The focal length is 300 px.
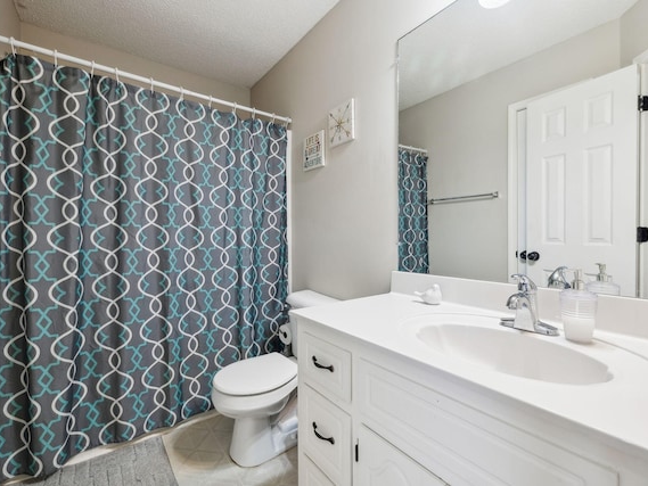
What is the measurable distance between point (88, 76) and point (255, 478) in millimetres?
2013

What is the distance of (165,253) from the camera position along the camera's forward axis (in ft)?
5.40

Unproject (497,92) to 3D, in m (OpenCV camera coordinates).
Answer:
(0.61, -0.53, 1.03)

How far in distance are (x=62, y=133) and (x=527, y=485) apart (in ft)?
6.53

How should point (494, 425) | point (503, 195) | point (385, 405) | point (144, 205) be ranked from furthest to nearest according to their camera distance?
point (144, 205) > point (503, 195) > point (385, 405) > point (494, 425)

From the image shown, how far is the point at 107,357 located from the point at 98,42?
2.01 meters

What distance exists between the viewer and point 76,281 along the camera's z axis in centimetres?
142

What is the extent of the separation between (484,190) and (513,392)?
0.78 m

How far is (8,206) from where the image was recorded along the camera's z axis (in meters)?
1.31

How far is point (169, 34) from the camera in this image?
1904 millimetres

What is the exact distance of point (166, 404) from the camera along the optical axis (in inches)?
65.0

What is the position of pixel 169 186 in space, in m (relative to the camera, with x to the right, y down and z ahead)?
(-0.84, -0.31, 1.65)

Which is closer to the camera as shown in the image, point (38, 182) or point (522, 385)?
point (522, 385)

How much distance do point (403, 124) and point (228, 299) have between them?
54.4 inches

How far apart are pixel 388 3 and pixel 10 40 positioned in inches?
64.3

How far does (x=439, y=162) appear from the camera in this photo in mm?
1215

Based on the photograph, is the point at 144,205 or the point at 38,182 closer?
the point at 38,182

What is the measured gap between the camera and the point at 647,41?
0.73m

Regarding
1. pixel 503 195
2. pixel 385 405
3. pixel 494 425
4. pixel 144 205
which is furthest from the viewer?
pixel 144 205

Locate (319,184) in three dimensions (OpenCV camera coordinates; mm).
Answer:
(-24, -353, 1803)

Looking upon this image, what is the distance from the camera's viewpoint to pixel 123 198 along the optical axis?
1.55 meters

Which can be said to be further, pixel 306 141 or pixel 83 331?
pixel 306 141

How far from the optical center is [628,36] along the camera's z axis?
751 millimetres
